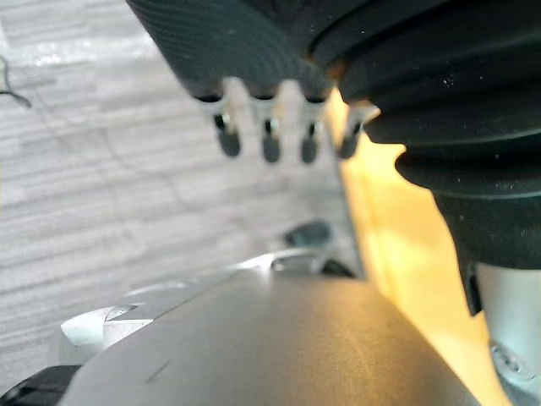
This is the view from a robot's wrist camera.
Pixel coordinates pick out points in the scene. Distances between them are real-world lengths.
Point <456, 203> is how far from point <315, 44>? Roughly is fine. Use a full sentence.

From point <315, 44> to point <456, 203> it is 5 centimeters.

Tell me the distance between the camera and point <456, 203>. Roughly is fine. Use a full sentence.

The depth of point <456, 203> is 6 centimeters.

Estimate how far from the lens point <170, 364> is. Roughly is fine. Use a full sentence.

Along the camera's viewing axis, point <170, 364> is 6 centimeters out.

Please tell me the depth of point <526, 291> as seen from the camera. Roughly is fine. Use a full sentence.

The camera sees point <526, 291> at a depth of 6 centimeters.

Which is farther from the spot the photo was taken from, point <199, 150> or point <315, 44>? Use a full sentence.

In terms of distance to the camera, between point <199, 150> and point <315, 44> the larger belongs to point <199, 150>.

